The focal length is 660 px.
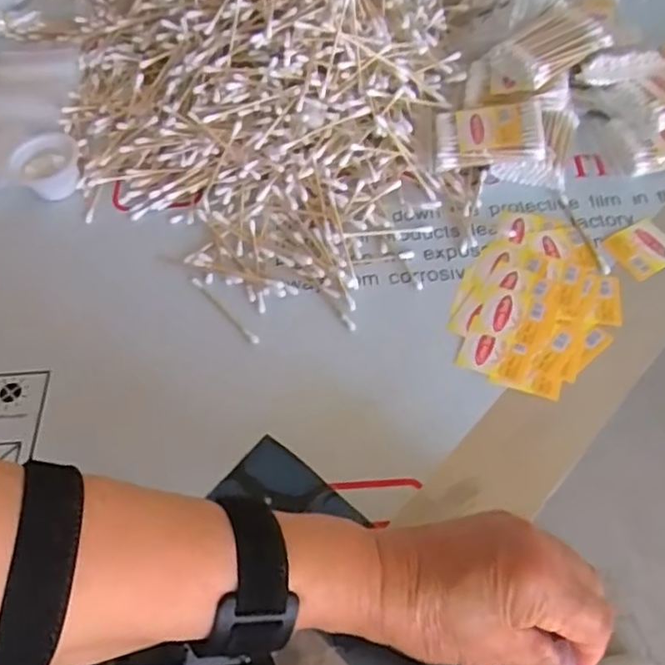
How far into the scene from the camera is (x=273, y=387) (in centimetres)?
41.8

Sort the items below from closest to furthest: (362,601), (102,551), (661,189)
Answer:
(102,551) < (362,601) < (661,189)

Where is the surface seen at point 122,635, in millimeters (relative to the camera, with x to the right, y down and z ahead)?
(-77, 111, 245)

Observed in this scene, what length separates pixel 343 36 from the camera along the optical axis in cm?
46.2

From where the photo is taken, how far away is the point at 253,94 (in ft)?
1.56

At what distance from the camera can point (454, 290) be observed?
1.446 ft

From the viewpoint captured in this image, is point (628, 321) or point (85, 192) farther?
point (85, 192)

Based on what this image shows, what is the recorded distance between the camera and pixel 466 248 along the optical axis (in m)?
0.46

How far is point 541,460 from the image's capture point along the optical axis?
1.247ft

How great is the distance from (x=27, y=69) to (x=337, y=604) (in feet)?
1.74

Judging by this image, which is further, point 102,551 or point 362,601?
point 362,601

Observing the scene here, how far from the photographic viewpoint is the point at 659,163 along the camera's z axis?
1.553 feet

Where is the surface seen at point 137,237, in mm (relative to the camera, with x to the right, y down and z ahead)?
(-145, -71, 492)

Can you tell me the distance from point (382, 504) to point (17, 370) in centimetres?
25.3

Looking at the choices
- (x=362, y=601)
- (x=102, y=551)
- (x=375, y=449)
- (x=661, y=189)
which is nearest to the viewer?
(x=102, y=551)

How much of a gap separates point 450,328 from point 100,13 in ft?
1.45

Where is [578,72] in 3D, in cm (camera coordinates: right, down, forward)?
(18.4, -19.3, 48.5)

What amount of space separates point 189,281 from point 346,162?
5.58 inches

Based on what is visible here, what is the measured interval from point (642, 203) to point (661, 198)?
0.049 ft

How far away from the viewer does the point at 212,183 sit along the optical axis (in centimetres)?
48.6

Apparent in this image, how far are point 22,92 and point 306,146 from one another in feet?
0.87

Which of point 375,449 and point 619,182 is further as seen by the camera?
point 619,182

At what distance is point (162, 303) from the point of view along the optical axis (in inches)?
18.07
